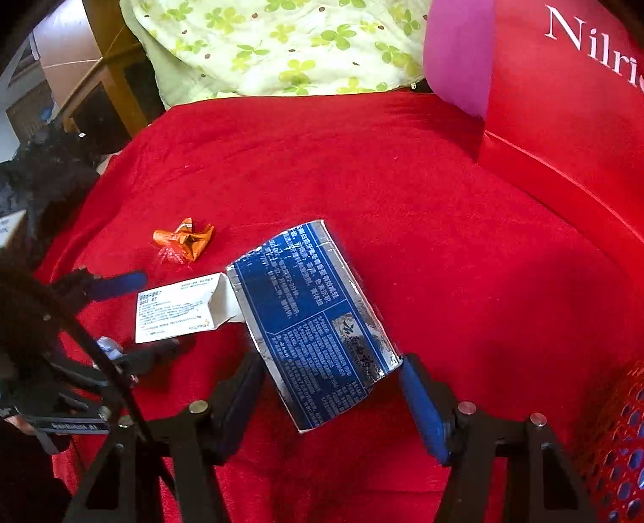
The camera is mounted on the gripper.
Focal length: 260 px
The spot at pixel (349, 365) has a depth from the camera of 10.3 cm.
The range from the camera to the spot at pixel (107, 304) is 24.0 cm.
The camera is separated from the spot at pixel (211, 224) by 25.4 cm.
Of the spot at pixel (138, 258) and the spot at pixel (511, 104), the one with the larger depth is the spot at pixel (138, 258).
